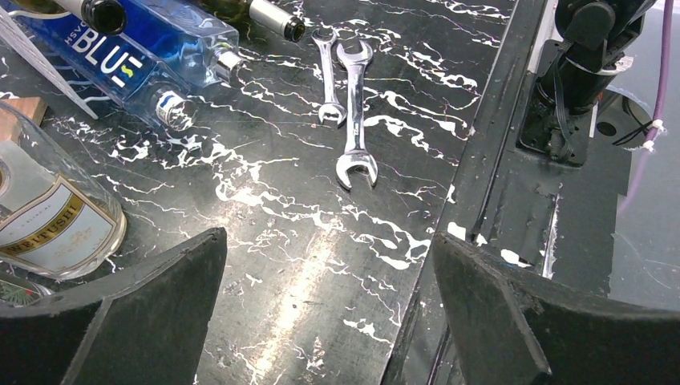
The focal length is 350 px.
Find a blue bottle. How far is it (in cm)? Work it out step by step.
Location: (135, 79)
Edges: (94, 83), (130, 39)
Span in the image = √((130 − 94)² + (83 − 39)²) = 57 px
Physical span ≈ 5.8 cm
Distance = focal length × physical span ÷ span in the image = 350 × 5.8 ÷ 57 = 35.6 cm
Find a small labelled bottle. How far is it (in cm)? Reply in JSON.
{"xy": [62, 218], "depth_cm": 25.1}
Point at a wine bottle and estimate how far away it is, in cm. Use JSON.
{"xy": [284, 26], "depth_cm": 40.9}
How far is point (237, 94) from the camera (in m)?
0.419
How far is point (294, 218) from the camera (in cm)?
33.7
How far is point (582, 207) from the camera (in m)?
0.343
